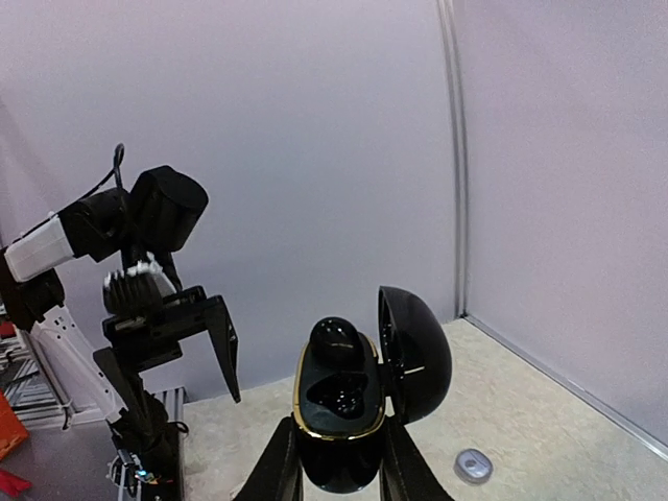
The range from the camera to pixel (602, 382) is 19.9 inches.
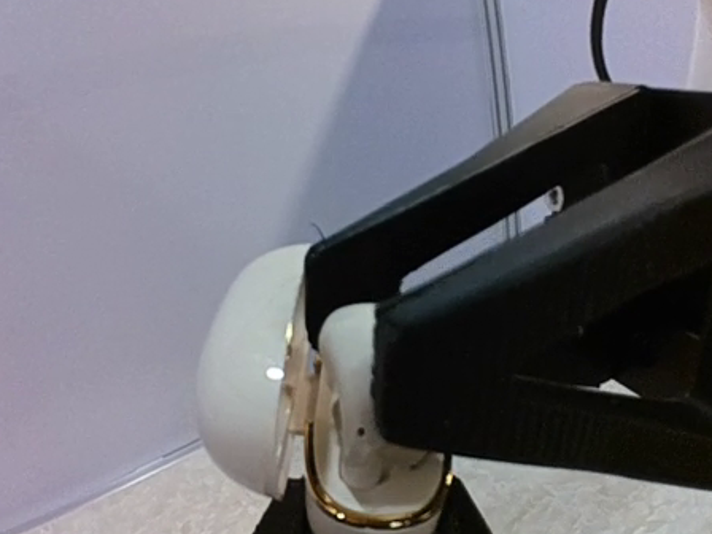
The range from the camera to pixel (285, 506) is 3.3 inches.
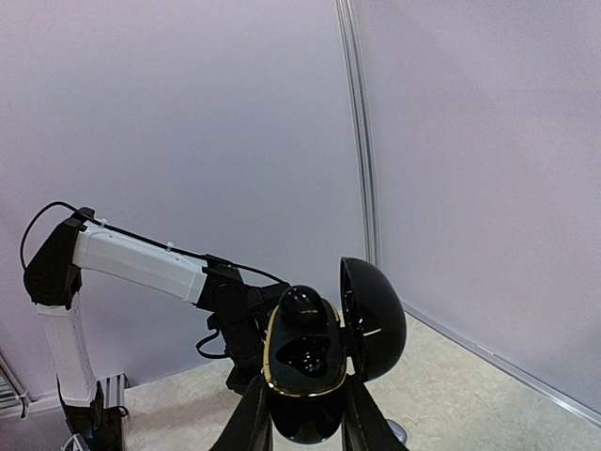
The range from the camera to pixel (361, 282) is 4.0 inches.
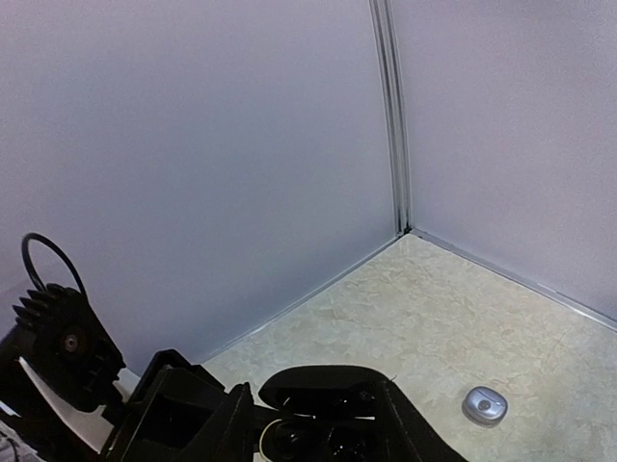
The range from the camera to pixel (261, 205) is 22.6 inches.
